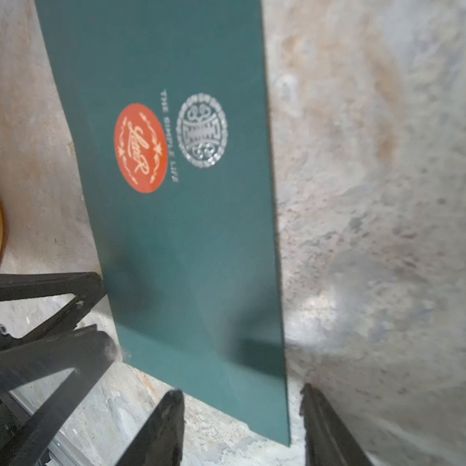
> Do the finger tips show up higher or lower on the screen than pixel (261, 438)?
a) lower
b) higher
b)
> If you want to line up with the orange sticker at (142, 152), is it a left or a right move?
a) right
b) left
b)
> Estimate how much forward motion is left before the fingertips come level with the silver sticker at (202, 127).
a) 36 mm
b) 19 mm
a)
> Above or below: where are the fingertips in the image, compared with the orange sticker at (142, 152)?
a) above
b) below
b)
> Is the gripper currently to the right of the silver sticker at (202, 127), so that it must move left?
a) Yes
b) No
a)
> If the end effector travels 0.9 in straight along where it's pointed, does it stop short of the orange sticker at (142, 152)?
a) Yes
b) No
a)
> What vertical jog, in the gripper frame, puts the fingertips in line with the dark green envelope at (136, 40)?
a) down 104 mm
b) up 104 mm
b)
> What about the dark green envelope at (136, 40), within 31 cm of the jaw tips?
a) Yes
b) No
a)
